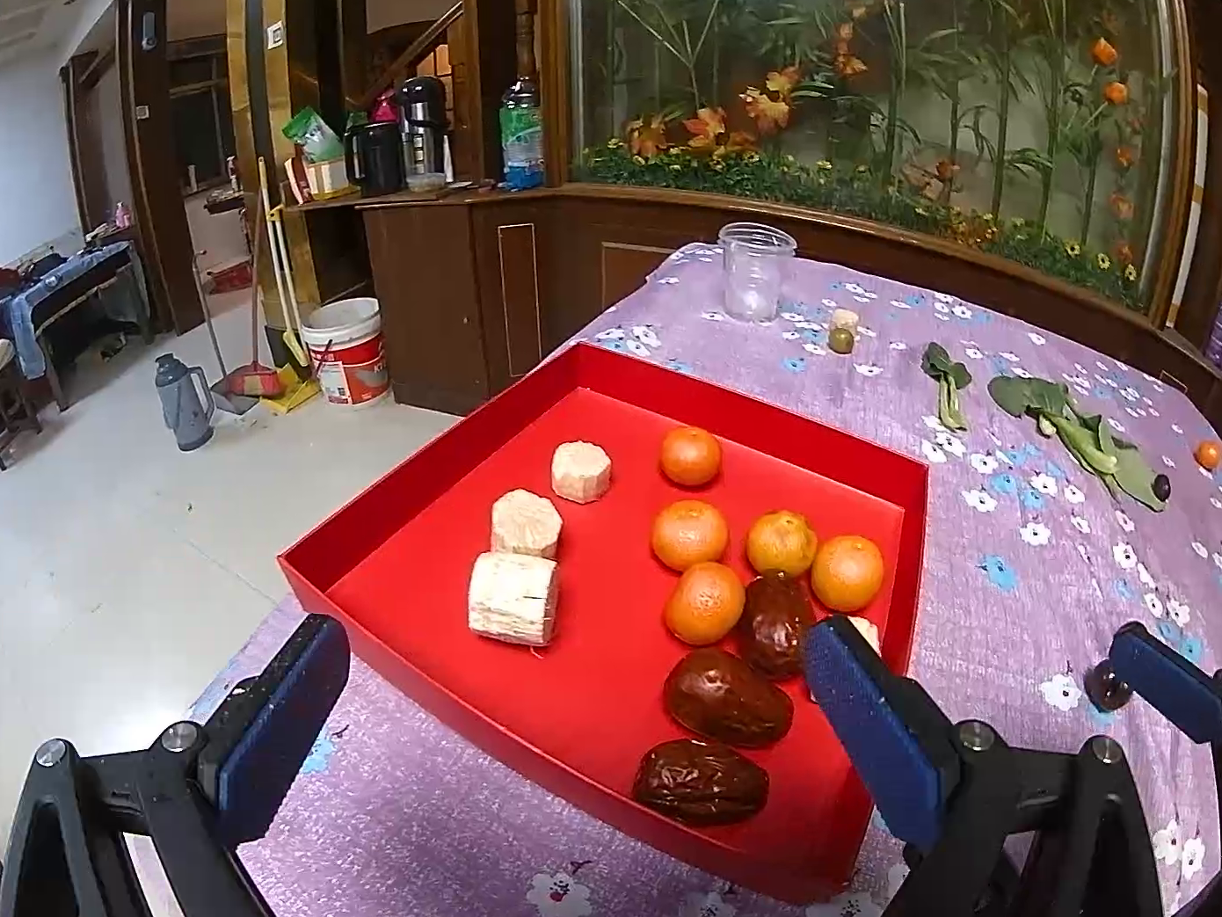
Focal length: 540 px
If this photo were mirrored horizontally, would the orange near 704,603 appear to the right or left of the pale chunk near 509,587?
left
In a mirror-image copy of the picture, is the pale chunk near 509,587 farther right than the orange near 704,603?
yes
